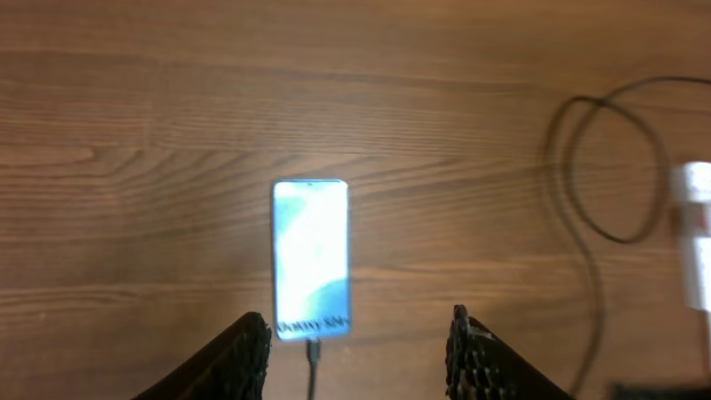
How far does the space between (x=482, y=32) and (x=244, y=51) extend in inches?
11.39

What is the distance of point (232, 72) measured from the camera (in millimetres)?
385

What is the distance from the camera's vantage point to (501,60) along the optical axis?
473 mm

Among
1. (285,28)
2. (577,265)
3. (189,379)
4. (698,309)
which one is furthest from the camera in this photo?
(698,309)

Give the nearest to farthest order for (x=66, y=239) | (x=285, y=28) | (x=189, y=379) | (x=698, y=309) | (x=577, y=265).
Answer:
(x=189, y=379) → (x=66, y=239) → (x=285, y=28) → (x=577, y=265) → (x=698, y=309)

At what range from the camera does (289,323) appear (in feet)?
1.23

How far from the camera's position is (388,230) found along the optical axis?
41.7 cm

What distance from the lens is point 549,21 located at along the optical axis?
0.50m

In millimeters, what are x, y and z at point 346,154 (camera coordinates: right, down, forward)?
(-9, -49, 411)

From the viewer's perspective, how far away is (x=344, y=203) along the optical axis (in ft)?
1.30

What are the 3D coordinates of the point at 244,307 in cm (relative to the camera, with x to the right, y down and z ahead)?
(-10.8, 10.5, 37.3)

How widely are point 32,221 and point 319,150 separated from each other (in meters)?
0.26

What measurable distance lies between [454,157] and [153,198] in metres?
0.32

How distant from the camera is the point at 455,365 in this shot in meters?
0.09

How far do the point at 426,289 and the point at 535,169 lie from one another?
208mm

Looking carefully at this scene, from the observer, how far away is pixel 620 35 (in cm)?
53.1

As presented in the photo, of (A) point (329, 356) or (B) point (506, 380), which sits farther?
(A) point (329, 356)

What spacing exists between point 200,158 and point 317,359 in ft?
0.76

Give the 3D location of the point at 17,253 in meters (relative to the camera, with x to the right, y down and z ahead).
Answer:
(-0.288, 0.046, 0.328)

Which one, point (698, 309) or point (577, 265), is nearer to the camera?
point (577, 265)

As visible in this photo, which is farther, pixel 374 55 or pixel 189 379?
pixel 374 55

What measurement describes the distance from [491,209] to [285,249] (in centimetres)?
24.6

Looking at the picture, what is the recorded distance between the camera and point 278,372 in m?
0.38
